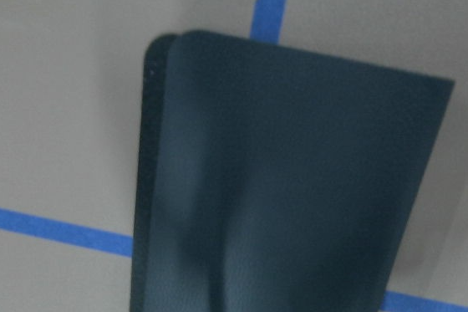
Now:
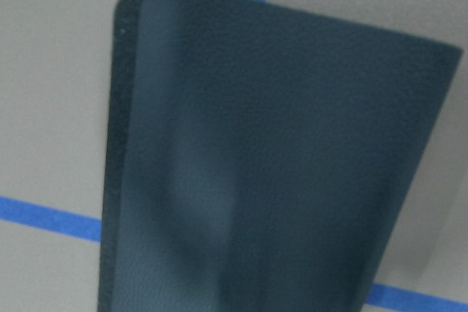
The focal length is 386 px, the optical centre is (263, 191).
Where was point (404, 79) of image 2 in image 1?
[403, 108]
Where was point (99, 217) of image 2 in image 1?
[130, 236]
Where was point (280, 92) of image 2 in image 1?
[293, 122]
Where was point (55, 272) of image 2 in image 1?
[90, 287]
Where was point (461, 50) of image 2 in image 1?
[453, 82]
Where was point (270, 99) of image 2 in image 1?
[284, 128]
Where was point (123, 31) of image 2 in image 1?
[152, 72]
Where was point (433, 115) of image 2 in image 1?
[431, 138]
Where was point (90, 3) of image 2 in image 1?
[123, 48]
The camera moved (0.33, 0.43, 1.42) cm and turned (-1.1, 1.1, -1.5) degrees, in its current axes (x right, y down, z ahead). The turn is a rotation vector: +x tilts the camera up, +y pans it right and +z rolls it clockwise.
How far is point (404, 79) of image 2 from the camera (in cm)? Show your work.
Match in image 1: (403, 108)
Lens distortion: small
Corrected for the turn = (403, 108) rotated by (1.1, -1.1, 1.5) degrees = (397, 104)
Parallax in y = 104 - 79 = 25 px
Pixels from centre = 104 - 191 = -87 px
Depth = (focal length · move down - pixels from centre · move ahead) / parallax = (386 · 0.43 - (-87) · 1.42) / 25 = (165.98 - (-123.54)) / 25 = 289.52 / 25 = 11.6 cm
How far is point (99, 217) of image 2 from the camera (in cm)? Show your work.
Match in image 1: (130, 236)
Lens distortion: small
Corrected for the turn = (130, 236) rotated by (1.1, -1.1, 1.5) degrees = (121, 225)
Parallax in x = 121 - 99 = 22 px
Pixels from centre = 121 - 263 = -142 px
Depth = (focal length · move right - pixels from centre · move ahead) / parallax = (386 · 0.33 - (-142) · 1.42) / 22 = (127.38 - (-201.64)) / 22 = 329.02 / 22 = 15.0 cm
